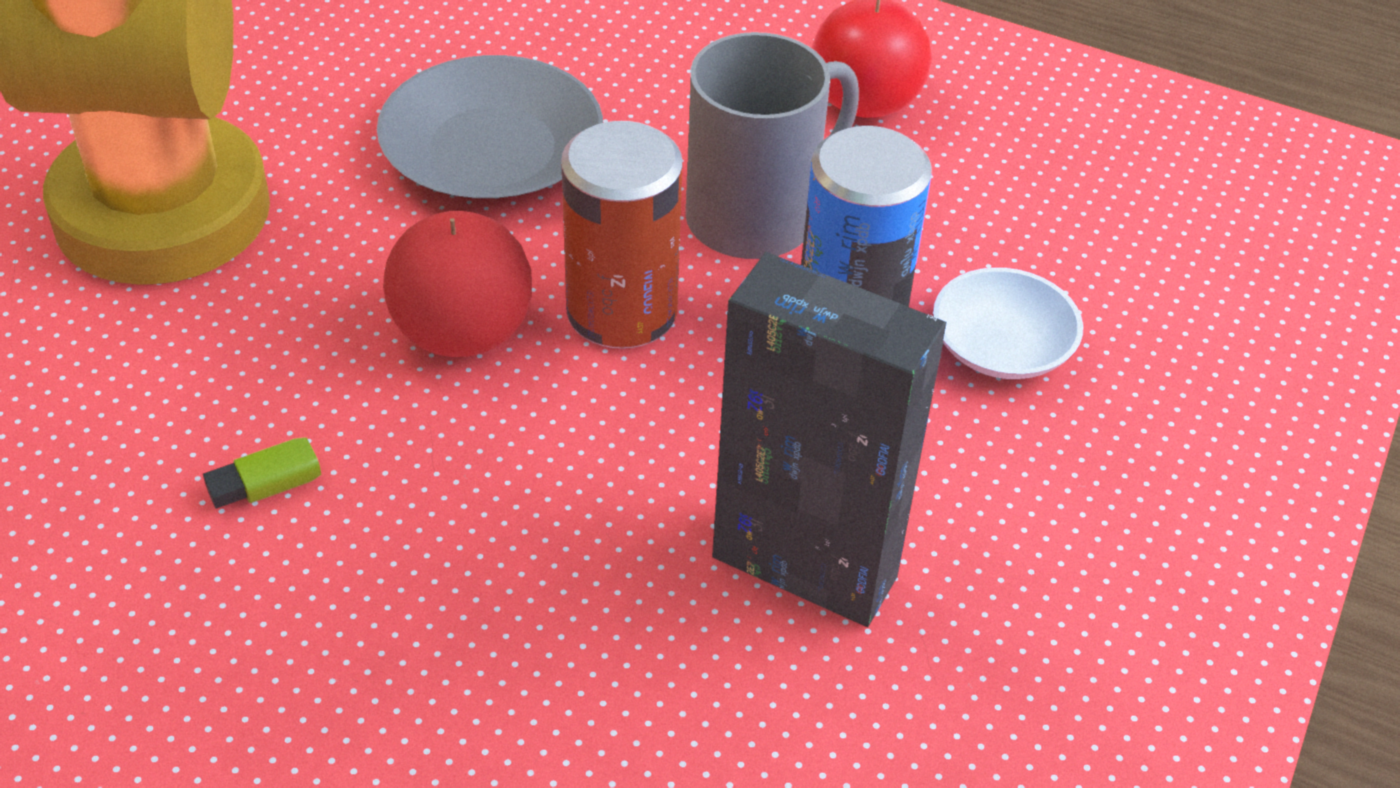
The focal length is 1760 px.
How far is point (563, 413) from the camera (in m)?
0.994
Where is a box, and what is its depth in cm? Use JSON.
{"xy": [821, 434], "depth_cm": 81.8}
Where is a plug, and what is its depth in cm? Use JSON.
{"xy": [263, 473], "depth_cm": 93.6}
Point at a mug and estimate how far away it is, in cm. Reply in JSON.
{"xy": [757, 152], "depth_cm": 102.3}
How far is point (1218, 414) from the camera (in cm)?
101.0
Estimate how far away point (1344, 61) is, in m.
2.439
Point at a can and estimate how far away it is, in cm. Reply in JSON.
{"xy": [621, 233], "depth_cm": 95.8}
